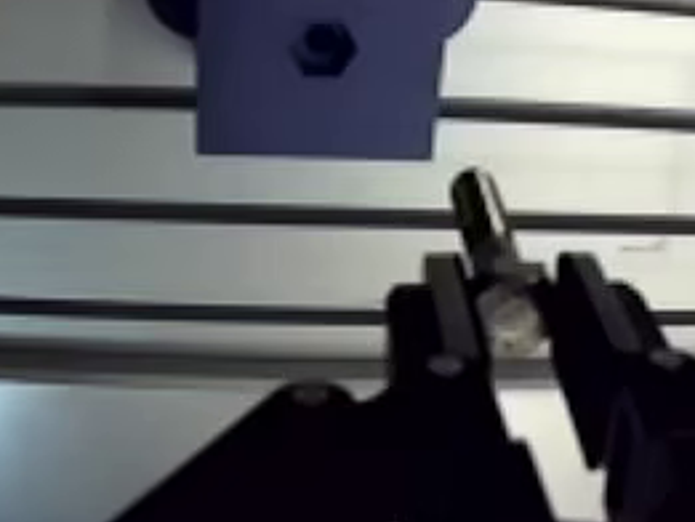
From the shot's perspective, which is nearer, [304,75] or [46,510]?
[304,75]

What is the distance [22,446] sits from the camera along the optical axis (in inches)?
17.96

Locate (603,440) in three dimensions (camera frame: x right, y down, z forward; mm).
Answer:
(38, 27, 148)

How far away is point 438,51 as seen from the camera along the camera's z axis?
0.994 ft

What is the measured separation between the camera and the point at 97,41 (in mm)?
365

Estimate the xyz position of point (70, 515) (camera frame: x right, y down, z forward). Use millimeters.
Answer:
(-137, 128, 486)

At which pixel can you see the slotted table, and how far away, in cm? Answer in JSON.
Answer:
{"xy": [6, 217], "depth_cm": 40.4}

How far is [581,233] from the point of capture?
42.8 cm

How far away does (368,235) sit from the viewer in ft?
1.381

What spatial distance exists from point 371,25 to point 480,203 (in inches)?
4.49

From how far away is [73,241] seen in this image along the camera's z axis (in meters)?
0.411

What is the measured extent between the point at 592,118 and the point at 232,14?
17.4 cm

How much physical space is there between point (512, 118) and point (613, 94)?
1.65 inches

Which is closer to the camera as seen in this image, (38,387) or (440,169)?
(440,169)

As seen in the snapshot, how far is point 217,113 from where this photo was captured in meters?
0.308

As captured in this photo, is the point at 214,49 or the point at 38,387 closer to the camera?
the point at 214,49

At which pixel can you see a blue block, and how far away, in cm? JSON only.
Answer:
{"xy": [312, 43], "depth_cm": 30.6}

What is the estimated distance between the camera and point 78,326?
0.437 metres
